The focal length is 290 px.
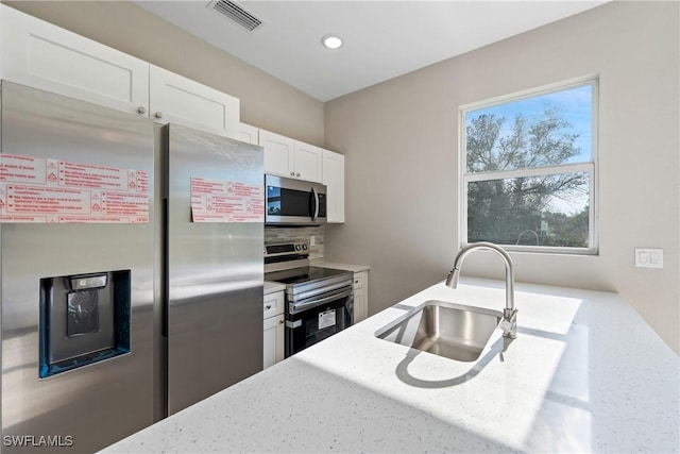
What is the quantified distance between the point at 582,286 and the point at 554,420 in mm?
1680

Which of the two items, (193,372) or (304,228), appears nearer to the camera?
(193,372)

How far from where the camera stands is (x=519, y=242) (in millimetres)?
2119

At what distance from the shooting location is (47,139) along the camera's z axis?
1.03 meters

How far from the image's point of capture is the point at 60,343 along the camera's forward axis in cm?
108

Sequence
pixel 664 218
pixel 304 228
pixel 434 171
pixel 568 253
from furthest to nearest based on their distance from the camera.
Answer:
pixel 304 228
pixel 434 171
pixel 568 253
pixel 664 218

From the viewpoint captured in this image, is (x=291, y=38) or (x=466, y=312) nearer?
(x=466, y=312)

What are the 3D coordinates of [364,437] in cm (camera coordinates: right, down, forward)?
(5, 40, 54)

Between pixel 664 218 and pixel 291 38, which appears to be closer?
pixel 664 218

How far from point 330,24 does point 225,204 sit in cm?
144

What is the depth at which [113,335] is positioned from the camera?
4.03 ft

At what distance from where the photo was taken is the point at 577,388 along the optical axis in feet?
2.29

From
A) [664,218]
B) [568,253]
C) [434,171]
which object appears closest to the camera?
[664,218]

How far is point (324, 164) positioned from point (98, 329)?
2.13 metres

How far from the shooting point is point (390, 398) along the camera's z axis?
26.1 inches

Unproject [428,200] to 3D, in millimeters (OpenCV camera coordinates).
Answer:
(770, -231, 2488)

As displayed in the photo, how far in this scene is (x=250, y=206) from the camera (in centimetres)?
172

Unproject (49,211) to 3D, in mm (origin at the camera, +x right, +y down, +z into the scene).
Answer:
(-1042, -57, 1027)

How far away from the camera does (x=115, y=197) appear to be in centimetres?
118

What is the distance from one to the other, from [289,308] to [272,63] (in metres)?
2.05

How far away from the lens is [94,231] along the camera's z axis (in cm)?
112

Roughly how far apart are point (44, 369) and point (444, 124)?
2739mm

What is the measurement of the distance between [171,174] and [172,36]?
1.30 metres
